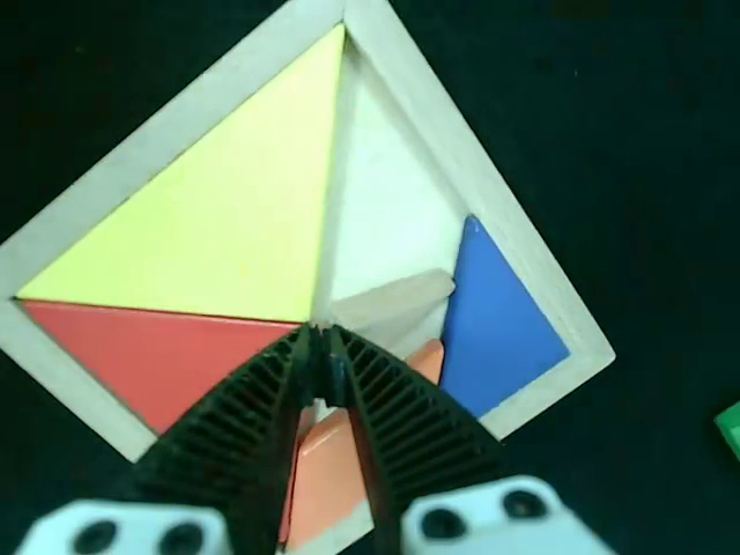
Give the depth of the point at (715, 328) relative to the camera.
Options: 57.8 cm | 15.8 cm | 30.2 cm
15.8 cm
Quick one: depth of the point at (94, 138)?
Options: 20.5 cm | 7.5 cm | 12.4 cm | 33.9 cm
12.4 cm
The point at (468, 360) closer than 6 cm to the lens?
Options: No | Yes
No
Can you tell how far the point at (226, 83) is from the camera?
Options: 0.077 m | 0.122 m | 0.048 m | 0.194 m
0.122 m
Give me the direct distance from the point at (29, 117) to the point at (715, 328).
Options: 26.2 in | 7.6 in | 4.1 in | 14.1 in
7.6 in
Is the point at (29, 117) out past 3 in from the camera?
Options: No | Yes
Yes
